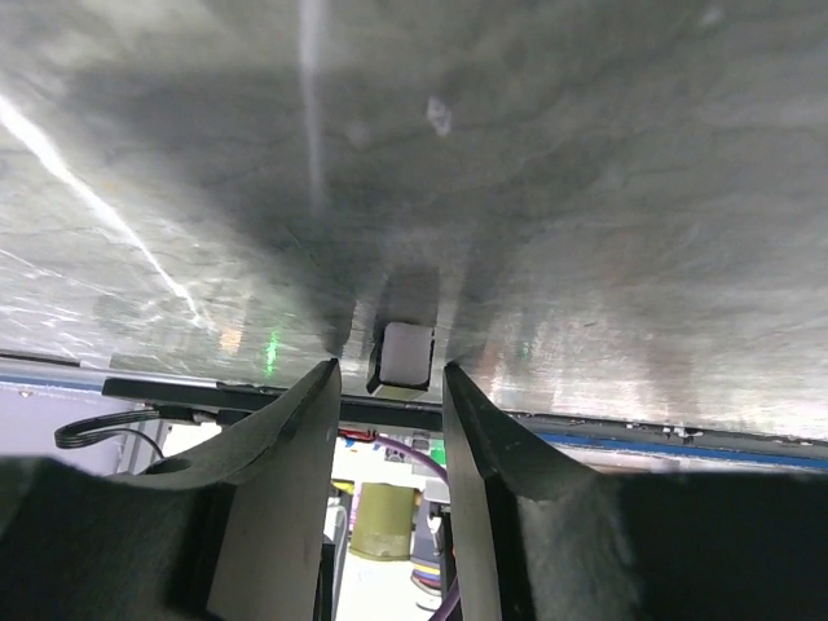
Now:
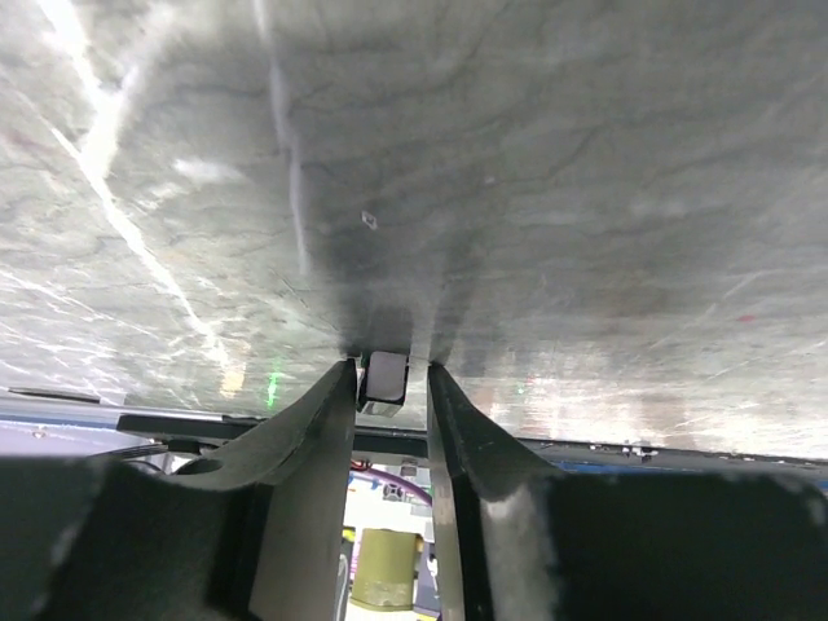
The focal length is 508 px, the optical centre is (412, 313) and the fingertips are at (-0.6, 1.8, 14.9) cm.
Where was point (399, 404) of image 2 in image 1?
[421, 389]
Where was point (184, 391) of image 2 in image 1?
[170, 358]
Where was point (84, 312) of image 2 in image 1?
[22, 267]
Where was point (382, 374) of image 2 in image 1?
[400, 352]
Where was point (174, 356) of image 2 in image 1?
[150, 322]
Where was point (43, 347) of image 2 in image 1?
out of view
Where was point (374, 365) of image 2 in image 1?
[390, 340]
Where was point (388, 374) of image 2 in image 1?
[408, 353]
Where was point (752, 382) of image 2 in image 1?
out of view
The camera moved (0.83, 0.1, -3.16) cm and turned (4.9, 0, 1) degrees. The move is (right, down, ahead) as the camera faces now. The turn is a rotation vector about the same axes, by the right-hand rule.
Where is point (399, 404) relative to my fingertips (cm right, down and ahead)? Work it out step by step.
In image 1: (421, 389)
Lens distortion: small
With the camera's turn undone = (421, 389) rotated by (-4.9, 0, -1) degrees = (423, 434)
Disparity in y = 434 - 404 = 30 px
Pixels from centre = 434 - 313 = 121 px
Depth = (focal length * move down - pixels from centre * move ahead) / disparity = (508 * 0.1 - 121 * (-3.16)) / 30 = (50.8 - (-382.36)) / 30 = 433.16 / 30 = 14.4 cm
Right of the camera = (x - centre x) * depth / focal length = (399 - 412) * 14.4 / 508 = -0.4 cm
Down from the camera = (y - centre y) * depth / focal length = (404 - 313) * 14.4 / 508 = 2.6 cm
From the fingertips = (right, down, depth) - fingertips = (-0.4, 2.6, 14.4) - (-0.6, 1.8, 14.9) = (0.2, 0.8, -0.5) cm
If I closed now, would that point be between the fingertips? yes
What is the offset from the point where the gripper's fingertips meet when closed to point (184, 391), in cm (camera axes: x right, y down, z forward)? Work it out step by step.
In image 1: (170, 358)
Lens distortion: small
With the camera's turn undone = (170, 358) rotated by (-4.9, 0, -1) degrees = (168, 407)
Disparity in x = 168 - 184 = -16 px
Pixels from centre = 168 - 412 = -244 px
Depth = (focal length * move right - pixels from centre * move ahead) / disparity = (508 * 0.83 - (-244) * (-3.16)) / (-16) = (421.64 - 771.04) / (-16) = -349.4 / (-16) = 21.8 cm
Right of the camera = (x - centre x) * depth / focal length = (184 - 412) * 21.8 / 508 = -9.8 cm
Down from the camera = (y - centre y) * depth / focal length = (391 - 313) * 21.8 / 508 = 3.3 cm
From the fingertips = (right, down, depth) - fingertips = (-9.8, 3.3, 21.8) - (-0.6, 1.8, 14.9) = (-9.2, 1.5, 6.9) cm
If I closed now, would that point be between the fingertips? no
